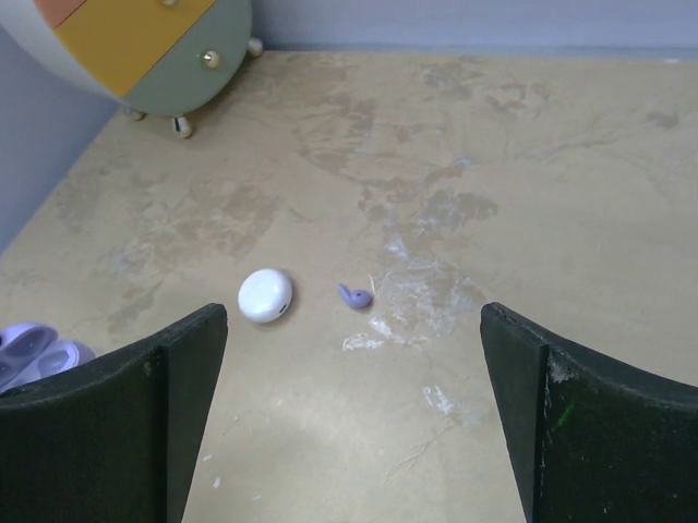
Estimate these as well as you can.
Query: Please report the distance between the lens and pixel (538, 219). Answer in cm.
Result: The camera is 34.1 cm from pixel (538, 219).
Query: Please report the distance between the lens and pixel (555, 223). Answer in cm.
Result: The camera is 33.4 cm from pixel (555, 223).
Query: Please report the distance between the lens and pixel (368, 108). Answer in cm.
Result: The camera is 46.7 cm from pixel (368, 108).
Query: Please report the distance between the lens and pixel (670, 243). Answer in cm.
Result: The camera is 29.9 cm from pixel (670, 243).
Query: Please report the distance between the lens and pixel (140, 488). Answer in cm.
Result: The camera is 9.1 cm from pixel (140, 488).
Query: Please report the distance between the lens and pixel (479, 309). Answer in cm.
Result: The camera is 32.2 cm from pixel (479, 309).
